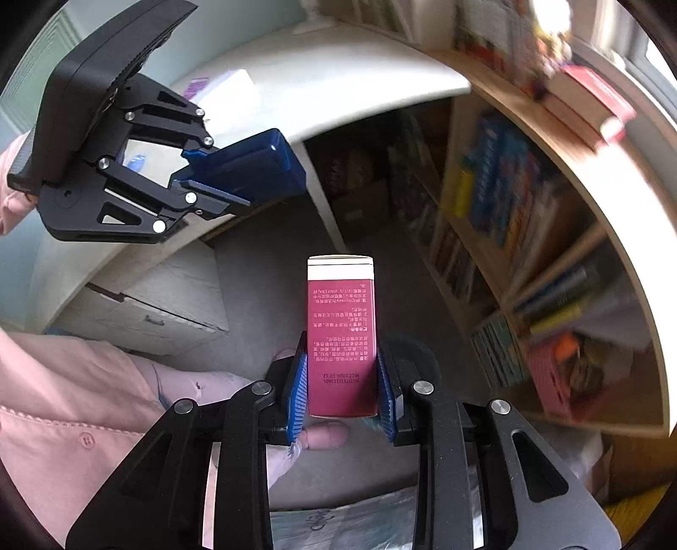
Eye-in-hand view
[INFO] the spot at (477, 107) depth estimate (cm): 32.9
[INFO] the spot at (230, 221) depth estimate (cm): 107.0
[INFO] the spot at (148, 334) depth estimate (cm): 69.4
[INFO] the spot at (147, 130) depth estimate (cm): 11.0
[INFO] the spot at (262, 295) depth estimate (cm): 101.7
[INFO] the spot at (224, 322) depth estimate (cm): 96.9
